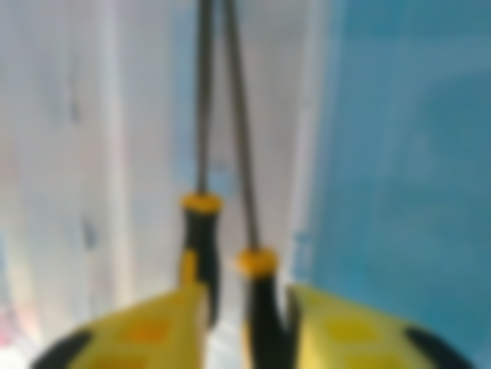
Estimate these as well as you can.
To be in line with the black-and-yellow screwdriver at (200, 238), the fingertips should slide 0.7 inches to the left.
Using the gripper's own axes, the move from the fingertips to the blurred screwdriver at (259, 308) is 0.2 inches to the right, 0.3 inches down and 0.1 inches forward.
